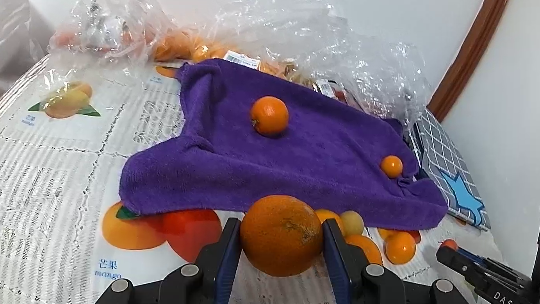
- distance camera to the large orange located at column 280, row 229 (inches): 4.1
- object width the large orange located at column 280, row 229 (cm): 3.8
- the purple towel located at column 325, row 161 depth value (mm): 279
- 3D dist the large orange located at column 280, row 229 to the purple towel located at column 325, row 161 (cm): 18.6
